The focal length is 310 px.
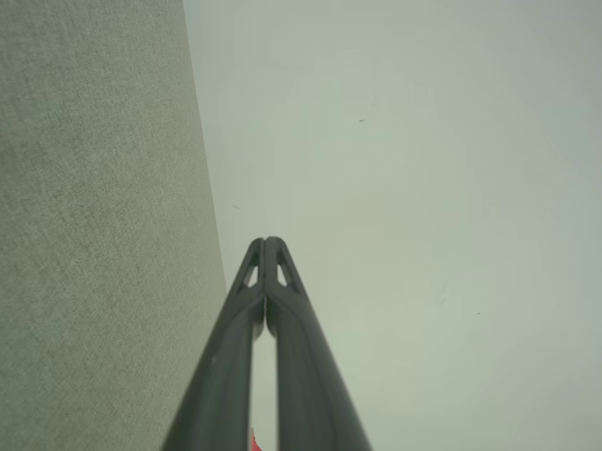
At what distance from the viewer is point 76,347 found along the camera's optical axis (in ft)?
0.58

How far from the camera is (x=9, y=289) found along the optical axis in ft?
0.43

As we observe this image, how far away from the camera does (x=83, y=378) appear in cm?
18.0

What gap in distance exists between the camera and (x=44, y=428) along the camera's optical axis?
0.481 feet

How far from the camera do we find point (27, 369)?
13.7cm

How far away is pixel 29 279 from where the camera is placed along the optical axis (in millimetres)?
143

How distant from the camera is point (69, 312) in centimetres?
17.0

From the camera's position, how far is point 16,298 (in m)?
0.14

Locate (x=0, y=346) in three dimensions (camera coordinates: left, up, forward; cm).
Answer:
(14.4, -5.8, 12.4)

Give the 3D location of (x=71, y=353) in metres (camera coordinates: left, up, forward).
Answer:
(0.145, -0.081, 0.171)

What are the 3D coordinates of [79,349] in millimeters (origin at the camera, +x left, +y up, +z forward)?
(144, -82, 178)

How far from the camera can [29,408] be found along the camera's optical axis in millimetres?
137
